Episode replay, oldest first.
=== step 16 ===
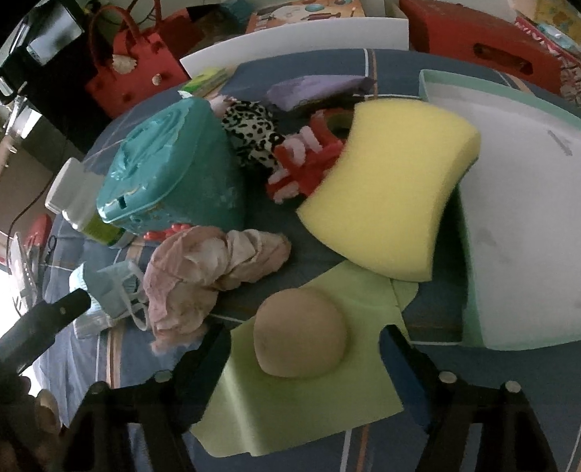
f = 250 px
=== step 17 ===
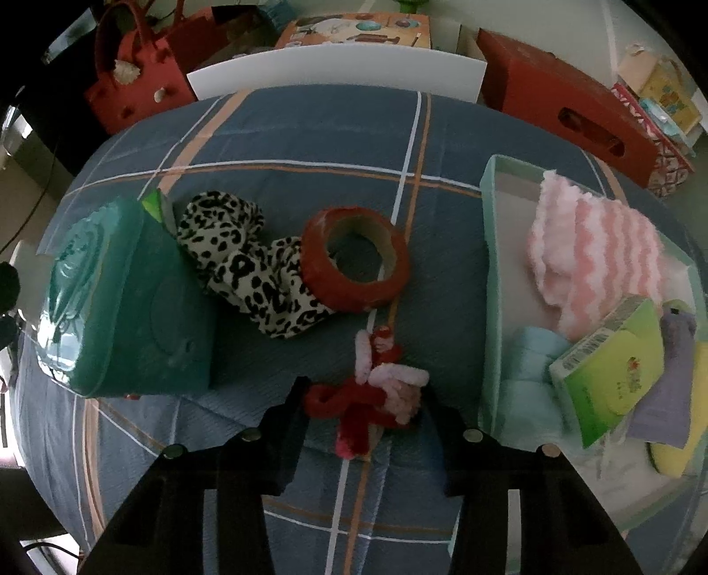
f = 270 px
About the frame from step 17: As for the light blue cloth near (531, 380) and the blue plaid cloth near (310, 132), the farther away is the blue plaid cloth.
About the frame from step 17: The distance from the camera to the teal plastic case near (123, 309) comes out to 6.9 centimetres.
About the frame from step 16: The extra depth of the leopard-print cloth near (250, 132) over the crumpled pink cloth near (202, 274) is 3.5 centimetres.
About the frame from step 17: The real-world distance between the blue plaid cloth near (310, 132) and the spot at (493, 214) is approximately 15.9 centimetres.
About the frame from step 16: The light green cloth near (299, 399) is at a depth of 11.4 centimetres.
